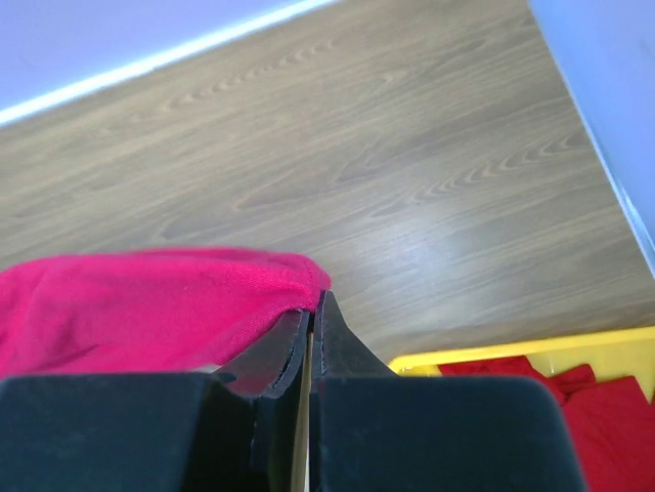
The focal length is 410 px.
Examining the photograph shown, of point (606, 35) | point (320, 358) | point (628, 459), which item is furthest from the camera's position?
point (606, 35)

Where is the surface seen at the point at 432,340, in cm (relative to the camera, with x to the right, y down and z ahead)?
(12.0, 10.7, 47.3)

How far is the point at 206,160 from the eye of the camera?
0.54 m

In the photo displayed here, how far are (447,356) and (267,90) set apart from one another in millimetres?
401

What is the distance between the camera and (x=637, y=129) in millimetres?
458

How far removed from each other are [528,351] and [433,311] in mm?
112

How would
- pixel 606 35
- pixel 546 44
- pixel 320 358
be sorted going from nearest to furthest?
pixel 320 358 < pixel 606 35 < pixel 546 44

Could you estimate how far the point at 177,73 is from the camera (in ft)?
1.83

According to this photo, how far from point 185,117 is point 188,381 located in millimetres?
577

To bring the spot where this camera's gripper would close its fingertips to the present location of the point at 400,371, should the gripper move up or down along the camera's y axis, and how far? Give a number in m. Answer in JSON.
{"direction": "down", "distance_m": 0.108}

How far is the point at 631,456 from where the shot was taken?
1.345 feet

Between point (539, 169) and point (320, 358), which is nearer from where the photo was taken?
point (320, 358)

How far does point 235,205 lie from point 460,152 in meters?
0.29

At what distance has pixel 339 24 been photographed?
54.4 cm

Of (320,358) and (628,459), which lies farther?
(628,459)

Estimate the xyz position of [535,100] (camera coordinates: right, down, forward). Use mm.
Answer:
(258, -185, 501)

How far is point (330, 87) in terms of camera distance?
0.53 m

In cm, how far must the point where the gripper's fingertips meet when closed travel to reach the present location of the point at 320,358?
6.3

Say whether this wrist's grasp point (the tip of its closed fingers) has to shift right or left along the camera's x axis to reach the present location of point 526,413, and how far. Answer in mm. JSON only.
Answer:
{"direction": "right", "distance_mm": 21}

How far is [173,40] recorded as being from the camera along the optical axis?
0.55 metres

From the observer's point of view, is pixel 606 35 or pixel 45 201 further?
pixel 45 201

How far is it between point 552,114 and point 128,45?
55.7cm

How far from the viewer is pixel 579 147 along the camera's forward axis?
1.599 ft

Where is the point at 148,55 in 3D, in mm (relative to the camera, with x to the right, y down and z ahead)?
(-253, -270, 561)

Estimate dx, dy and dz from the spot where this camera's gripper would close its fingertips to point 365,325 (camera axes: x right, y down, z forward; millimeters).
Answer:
(49, 72, 334)

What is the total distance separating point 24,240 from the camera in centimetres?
54.5
